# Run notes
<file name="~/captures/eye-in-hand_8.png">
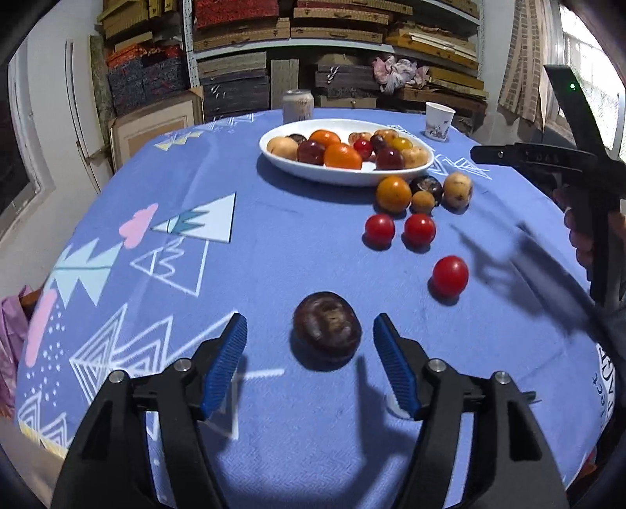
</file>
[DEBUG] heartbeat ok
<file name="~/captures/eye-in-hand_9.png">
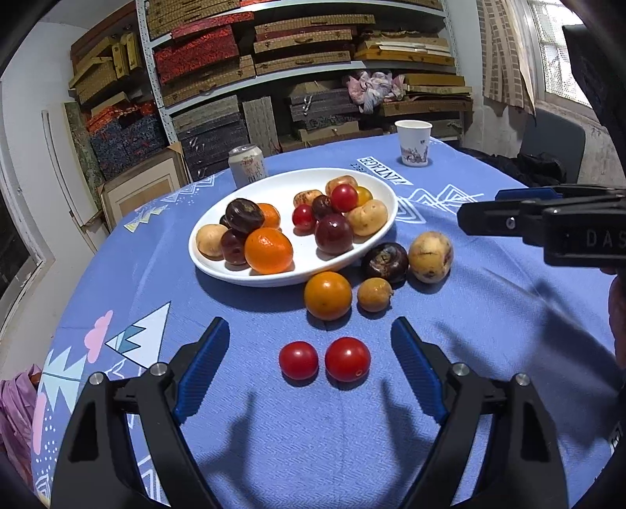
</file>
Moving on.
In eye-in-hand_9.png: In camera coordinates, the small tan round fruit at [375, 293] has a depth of 178 mm.
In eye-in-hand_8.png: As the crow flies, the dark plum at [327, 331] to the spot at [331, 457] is 74 mm.
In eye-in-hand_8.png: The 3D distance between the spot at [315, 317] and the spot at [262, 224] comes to 132 mm.
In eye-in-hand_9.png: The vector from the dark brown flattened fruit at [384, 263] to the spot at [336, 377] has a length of 110 mm.
